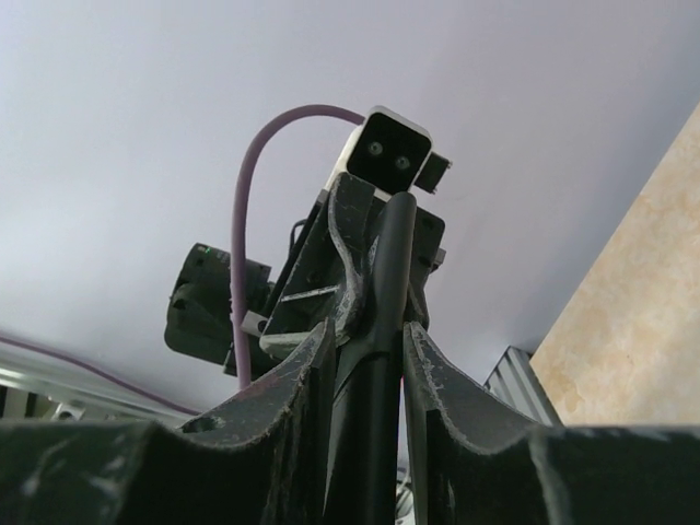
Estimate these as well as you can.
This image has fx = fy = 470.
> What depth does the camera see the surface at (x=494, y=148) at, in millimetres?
About 576 mm.
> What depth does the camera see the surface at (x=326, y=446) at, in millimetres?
About 112 mm.
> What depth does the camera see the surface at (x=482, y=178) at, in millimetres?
About 594 mm.
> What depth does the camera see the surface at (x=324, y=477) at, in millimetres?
About 108 mm.
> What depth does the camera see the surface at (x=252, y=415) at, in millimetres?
About 79 mm.
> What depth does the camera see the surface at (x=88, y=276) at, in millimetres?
About 654 mm.
